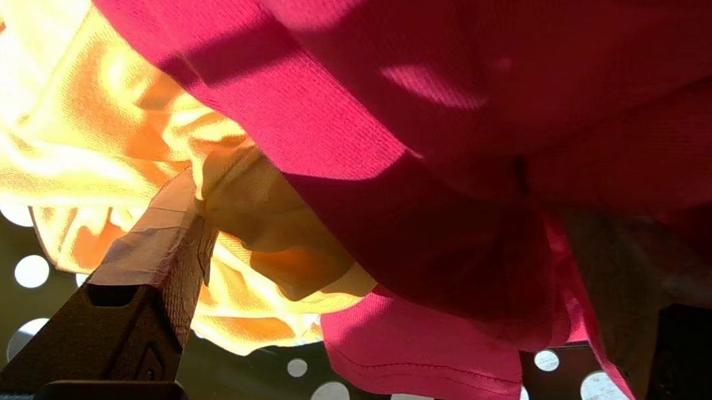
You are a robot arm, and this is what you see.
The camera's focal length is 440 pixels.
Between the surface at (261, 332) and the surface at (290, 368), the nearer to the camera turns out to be the surface at (261, 332).
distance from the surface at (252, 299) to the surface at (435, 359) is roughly 0.064 m
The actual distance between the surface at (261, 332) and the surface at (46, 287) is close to 0.078 m.
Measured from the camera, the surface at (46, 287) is 0.152 m away.
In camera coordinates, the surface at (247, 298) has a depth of 0.137 m.
